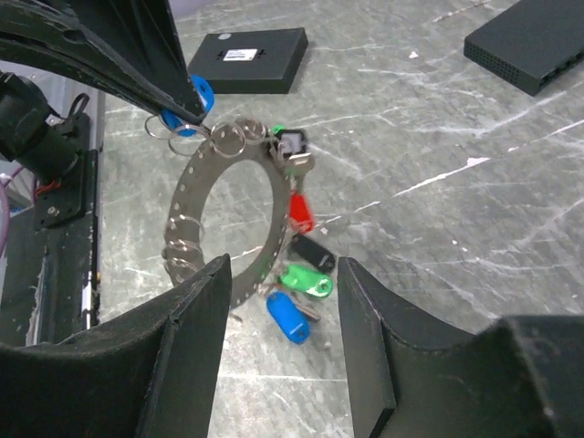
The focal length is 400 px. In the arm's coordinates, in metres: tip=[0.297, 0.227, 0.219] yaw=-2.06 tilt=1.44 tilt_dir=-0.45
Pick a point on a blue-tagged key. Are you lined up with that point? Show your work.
Blue-tagged key: pixel (302, 330)
Spot straight below the gripper: (359, 373)
Offset right in the image: about -0.042 m
Offset up in the image: about 0.031 m
Image right, in the arm's axes = (cos(yaw), sin(yaw)) = (cos(-2.06), sin(-2.06)) = (-0.470, -0.883)
Image up, in the arm's axes = (-sin(yaw), cos(yaw)) = (0.883, -0.470)
Move = offset right * image right + offset up * image up = -0.042 * (-0.470, -0.883) + 0.031 * (0.883, -0.470) = (0.047, 0.023) m
Goal = tip + move = (0.297, 0.227) + (0.047, 0.023) = (0.344, 0.250) m
Length of the move = sqrt(0.047^2 + 0.023^2) = 0.052 m
Lined up (within 0.02 m)? 0.052 >= 0.02, so no
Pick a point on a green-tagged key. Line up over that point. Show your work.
Green-tagged key: pixel (302, 278)
Spot straight below the gripper: (359, 373)
Offset right in the image: about -0.041 m
Offset up in the image: about 0.077 m
Image right, in the arm's axes = (cos(yaw), sin(yaw)) = (cos(-2.06), sin(-2.06)) = (-0.470, -0.883)
Image up, in the arm's axes = (-sin(yaw), cos(yaw)) = (0.883, -0.470)
Move = offset right * image right + offset up * image up = -0.041 * (-0.470, -0.883) + 0.077 * (0.883, -0.470) = (0.087, 0.000) m
Goal = tip + move = (0.297, 0.227) + (0.087, 0.000) = (0.384, 0.227) m
Length of the move = sqrt(0.087^2 + 0.000^2) = 0.087 m
Lined up before the move (within 0.02 m)? 0.087 >= 0.02, so no
